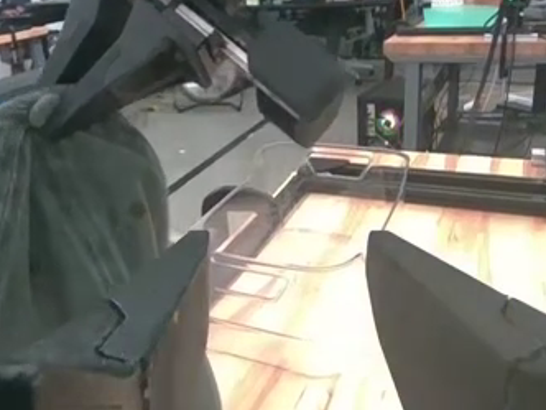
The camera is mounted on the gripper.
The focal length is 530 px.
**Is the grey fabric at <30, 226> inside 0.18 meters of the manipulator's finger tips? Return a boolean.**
True

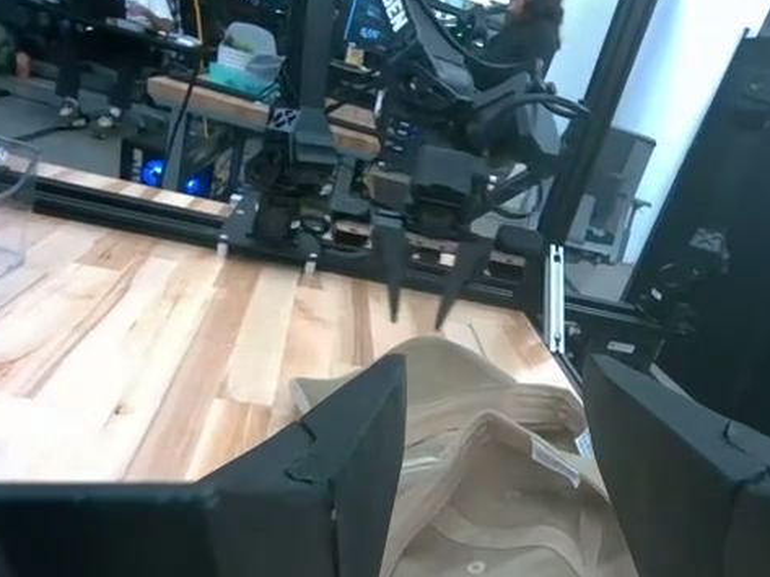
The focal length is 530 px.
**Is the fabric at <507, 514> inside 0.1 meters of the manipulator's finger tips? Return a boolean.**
False

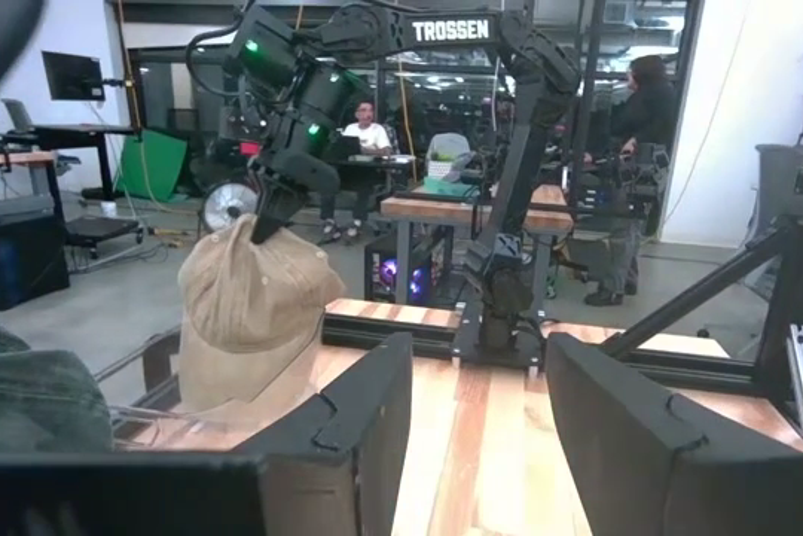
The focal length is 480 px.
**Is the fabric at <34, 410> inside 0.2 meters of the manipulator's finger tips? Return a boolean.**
False

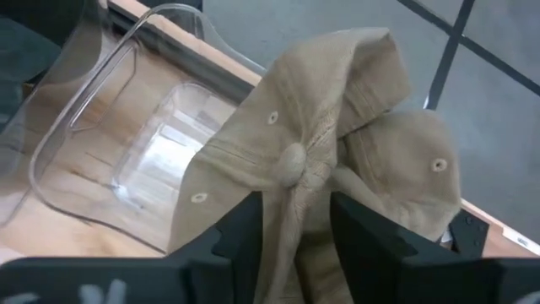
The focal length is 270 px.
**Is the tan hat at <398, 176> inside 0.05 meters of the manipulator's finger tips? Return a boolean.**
False

